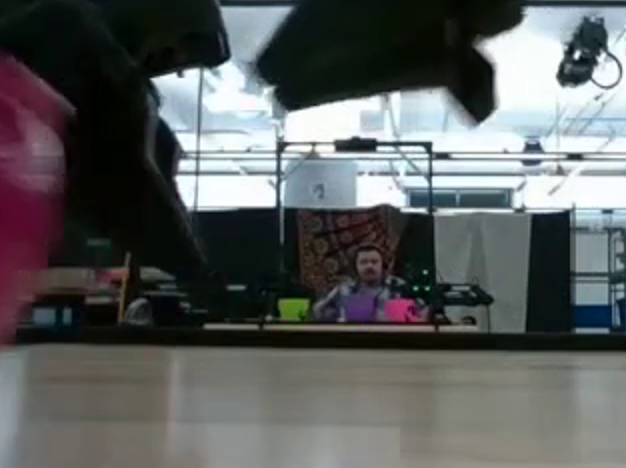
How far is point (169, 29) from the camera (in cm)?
28.3
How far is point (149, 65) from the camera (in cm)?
31.3
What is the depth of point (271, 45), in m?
0.24
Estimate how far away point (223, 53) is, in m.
0.32
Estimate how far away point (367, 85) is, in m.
0.26
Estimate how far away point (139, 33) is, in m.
0.28
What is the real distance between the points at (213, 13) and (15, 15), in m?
0.10
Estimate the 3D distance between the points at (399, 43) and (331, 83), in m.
0.03
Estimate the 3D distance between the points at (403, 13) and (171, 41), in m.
0.13
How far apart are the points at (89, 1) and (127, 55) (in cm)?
2.6
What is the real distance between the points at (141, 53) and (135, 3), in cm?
2.4
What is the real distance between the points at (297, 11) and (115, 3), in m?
0.10
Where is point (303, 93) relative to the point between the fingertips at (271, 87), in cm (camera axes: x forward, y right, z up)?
0.8, 1.1, 0.0
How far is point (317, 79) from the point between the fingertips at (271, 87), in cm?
2.0
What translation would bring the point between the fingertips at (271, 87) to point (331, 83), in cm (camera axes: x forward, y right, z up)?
0.9, 2.2, 0.4
